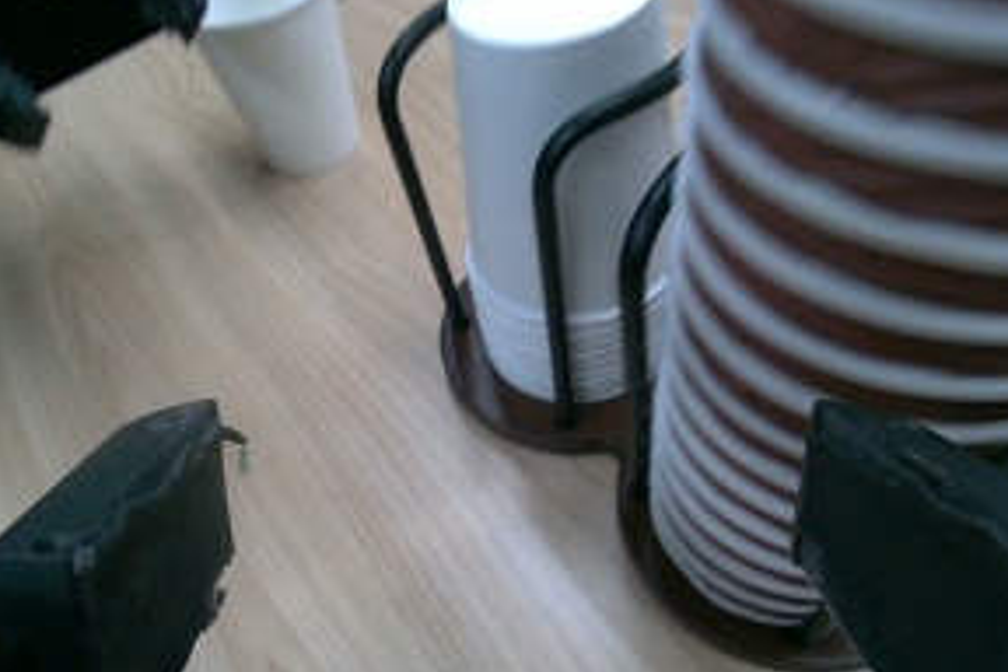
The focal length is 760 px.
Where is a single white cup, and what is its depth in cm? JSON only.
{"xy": [281, 64], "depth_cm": 35.1}
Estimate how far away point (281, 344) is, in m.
0.340
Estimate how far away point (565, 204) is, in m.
0.207
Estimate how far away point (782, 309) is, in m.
0.123
